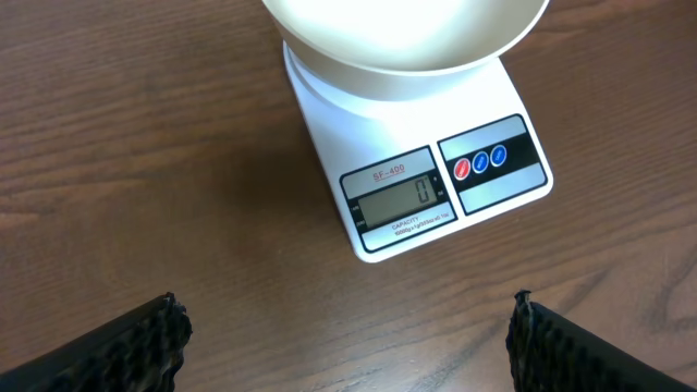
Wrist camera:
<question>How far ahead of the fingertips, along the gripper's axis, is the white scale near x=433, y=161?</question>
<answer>0.159 metres</answer>
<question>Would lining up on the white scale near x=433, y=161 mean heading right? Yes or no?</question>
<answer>Yes</answer>
